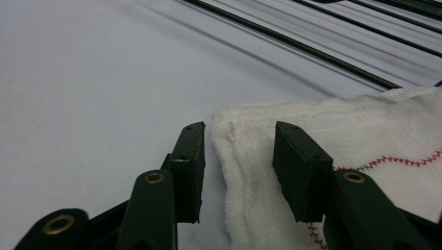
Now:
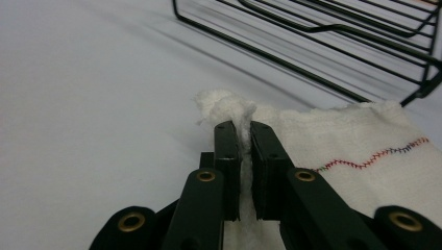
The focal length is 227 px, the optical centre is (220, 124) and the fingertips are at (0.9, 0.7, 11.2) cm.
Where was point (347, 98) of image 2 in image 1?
[372, 84]
